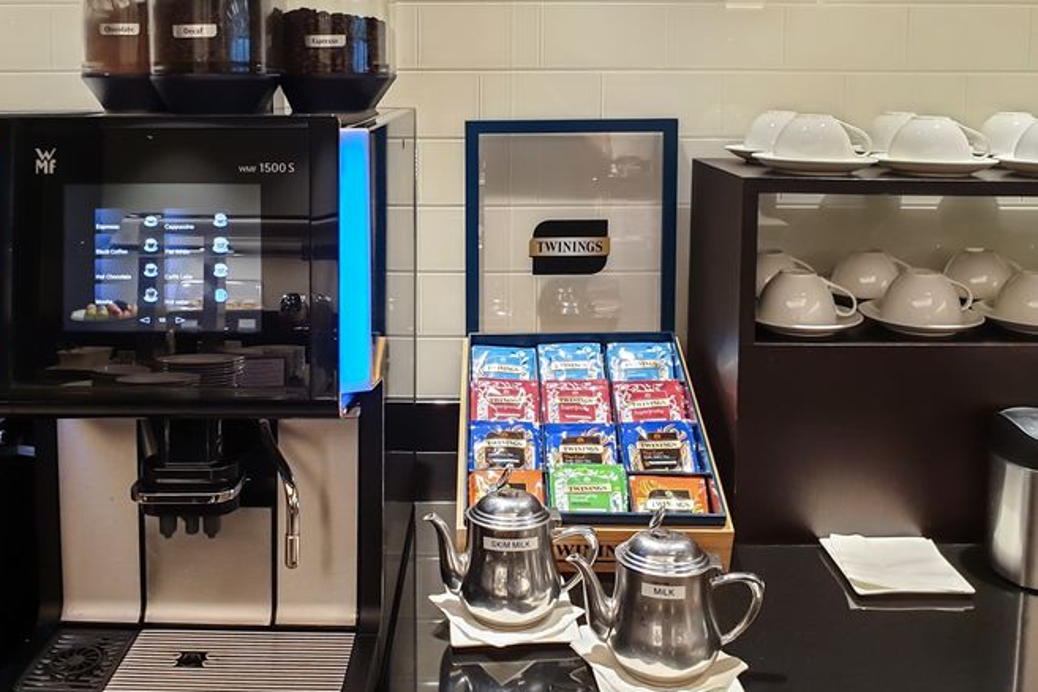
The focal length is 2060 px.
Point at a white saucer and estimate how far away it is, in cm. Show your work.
Position in the image: (921, 329)
Opposite edges: (858, 308), (981, 324)
Span in the image = sqrt((981 - 858)^2 + (324 - 308)^2) = 124 px
Actual span ≈ 13.7 cm
Depth = focal length * actual span / span in the image = 2060 * 13.7 / 124 = 227.6 cm
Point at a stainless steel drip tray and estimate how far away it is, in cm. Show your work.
Position in the image: (193, 665)
Opposite edges: (29, 665), (348, 662)
Span in the image = sqrt((348 - 29)^2 + (665 - 662)^2) = 319 px
Actual span ≈ 28.5 cm
Depth = focal length * actual span / span in the image = 2060 * 28.5 / 319 = 184.0 cm
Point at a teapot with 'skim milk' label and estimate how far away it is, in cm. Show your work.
Position in the image: (509, 558)
Opposite edges: (447, 588), (586, 526)
Span in the image = sqrt((586 - 447)^2 + (588 - 526)^2) = 152 px
Actual span ≈ 14.6 cm
Depth = focal length * actual span / span in the image = 2060 * 14.6 / 152 = 197.9 cm
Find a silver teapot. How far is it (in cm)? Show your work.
Position in the image: (664, 605)
Opposite edges: (574, 563), (729, 642)
Span in the image = sqrt((729 - 574)^2 + (642 - 563)^2) = 174 px
Actual span ≈ 15.7 cm
Depth = focal length * actual span / span in the image = 2060 * 15.7 / 174 = 185.9 cm
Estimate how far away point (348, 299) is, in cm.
178.3
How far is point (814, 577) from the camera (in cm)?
217.4
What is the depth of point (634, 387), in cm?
230.7
